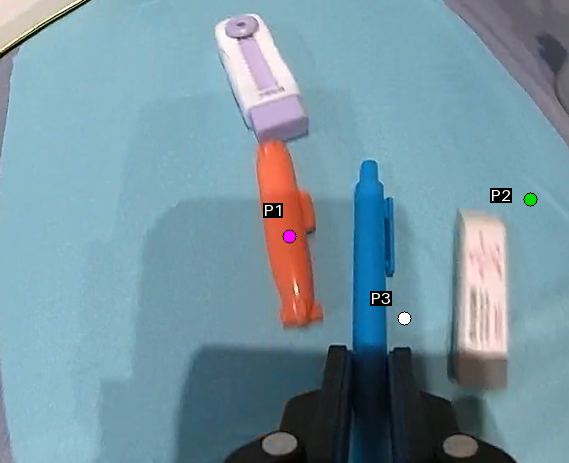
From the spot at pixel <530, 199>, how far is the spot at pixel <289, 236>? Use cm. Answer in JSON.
{"answer_cm": 9.4}

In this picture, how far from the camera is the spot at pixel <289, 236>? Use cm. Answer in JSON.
{"answer_cm": 13.9}

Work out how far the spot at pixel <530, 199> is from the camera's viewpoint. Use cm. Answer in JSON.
{"answer_cm": 14.8}

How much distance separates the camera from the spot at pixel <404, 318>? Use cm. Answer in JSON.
{"answer_cm": 13.2}

